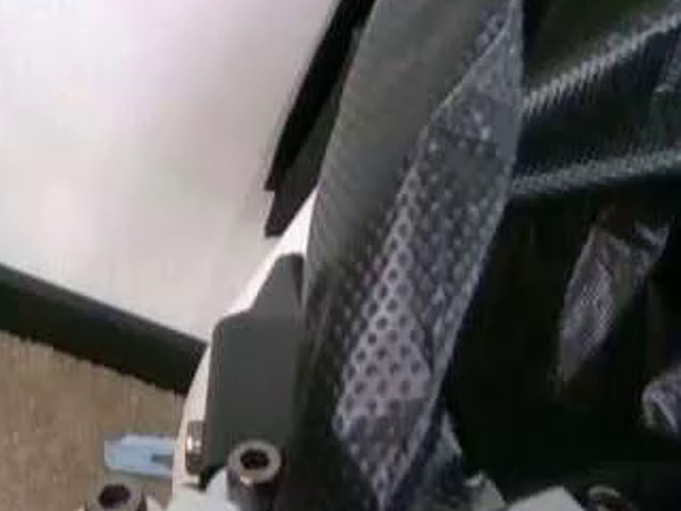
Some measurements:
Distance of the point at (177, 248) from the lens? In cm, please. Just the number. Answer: 47.8
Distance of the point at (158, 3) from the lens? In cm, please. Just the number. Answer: 37.1
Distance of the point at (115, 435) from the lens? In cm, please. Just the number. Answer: 51.0
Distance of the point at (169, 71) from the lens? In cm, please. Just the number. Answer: 39.6
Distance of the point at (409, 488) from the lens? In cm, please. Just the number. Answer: 8.0
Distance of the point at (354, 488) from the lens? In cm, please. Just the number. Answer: 7.9
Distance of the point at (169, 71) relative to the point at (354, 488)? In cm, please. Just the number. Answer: 34.8
